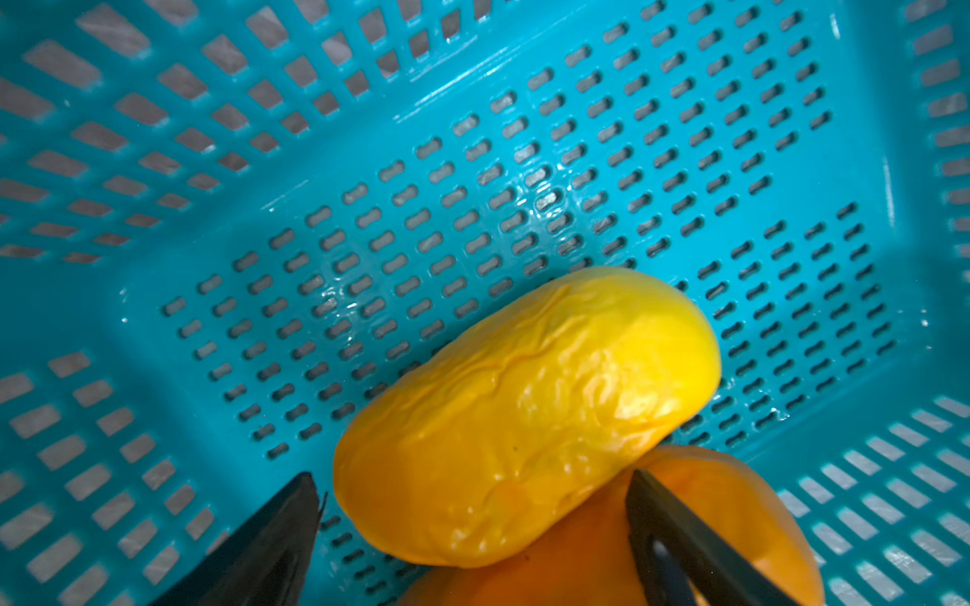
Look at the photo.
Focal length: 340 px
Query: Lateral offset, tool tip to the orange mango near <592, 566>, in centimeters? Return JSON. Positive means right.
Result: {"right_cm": 3.0}
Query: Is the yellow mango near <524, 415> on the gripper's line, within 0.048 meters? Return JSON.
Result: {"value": true}
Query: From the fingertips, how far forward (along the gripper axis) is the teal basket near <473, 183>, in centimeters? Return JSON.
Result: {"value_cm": 6.4}
